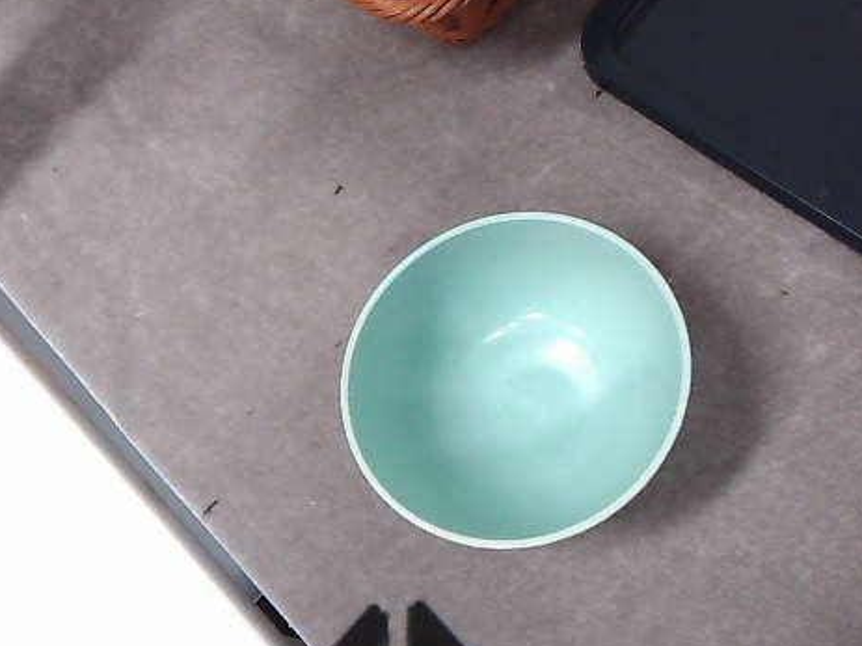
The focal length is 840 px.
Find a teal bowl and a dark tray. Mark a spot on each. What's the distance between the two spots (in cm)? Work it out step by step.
Teal bowl: pixel (518, 380), depth ≈ 34.0 cm
Dark tray: pixel (825, 120), depth ≈ 32.4 cm
Gap in the image plane ≈ 15.2 cm
Depth gap = 34.0 − 32.4 = 1.6 cm
Total distance = √(gap in the image plane² + depth gap²) = √(15.2² + 1.6²) = 15.3 cm
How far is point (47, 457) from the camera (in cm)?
40.7
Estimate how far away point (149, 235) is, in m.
0.42
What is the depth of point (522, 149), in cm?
36.8
